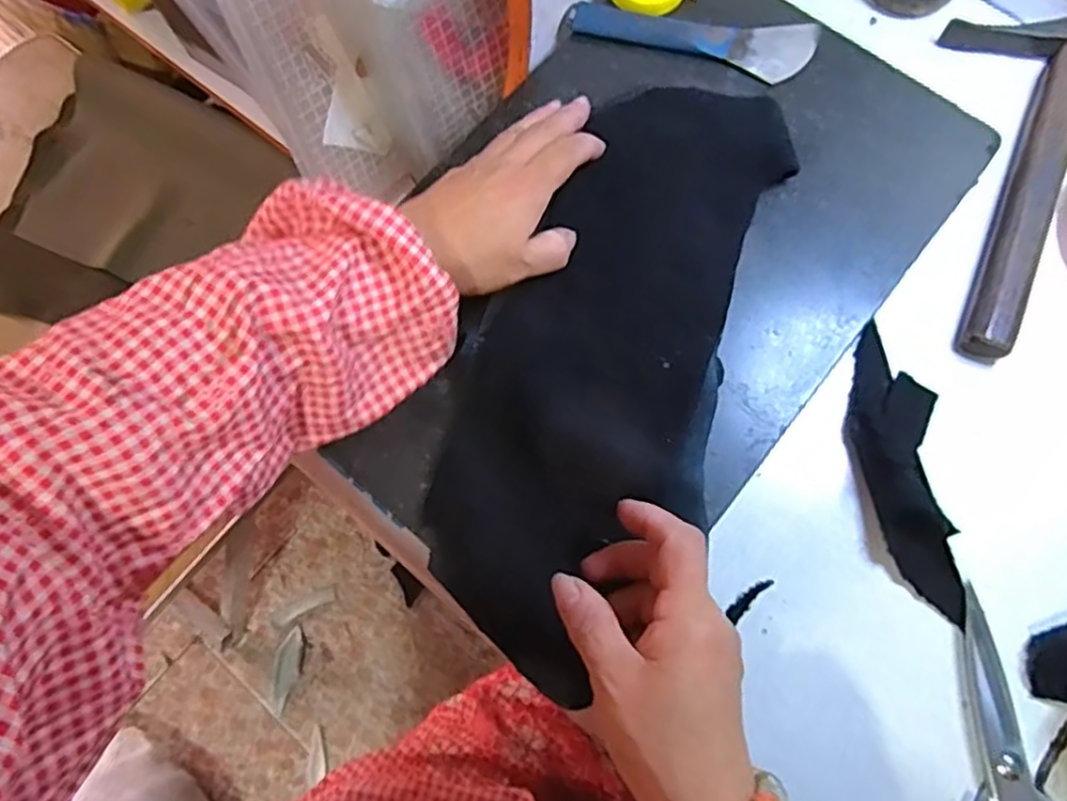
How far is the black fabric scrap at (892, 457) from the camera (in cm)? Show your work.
Edges: (875, 322), (918, 596)
Real size across the view ≈ 15.1 cm
Size in pixels = √((918 − 875)² + (596 − 322)²) = 277 px
Focal length ≈ 700 px
Distance from the camera = focal length × real size ÷ size in pixels = 700 × 15.1 ÷ 277 = 38.2 cm
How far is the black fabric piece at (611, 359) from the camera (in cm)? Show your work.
Edges: (708, 90), (517, 672)
Real size across the view ≈ 32.9 cm
Size in pixels = √((708 − 517)² + (672 − 90)²) = 613 px
Distance from the camera = focal length × real size ÷ size in pixels = 700 × 32.9 ÷ 613 = 37.6 cm
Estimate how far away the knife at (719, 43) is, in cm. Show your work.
Edges: (568, 24), (817, 48)
Real size across the view ≈ 15.6 cm
Size in pixels = √((817 − 568)² + (48 − 24)²) = 250 px
Distance from the camera = focal length × real size ÷ size in pixels = 700 × 15.6 ÷ 250 = 43.7 cm
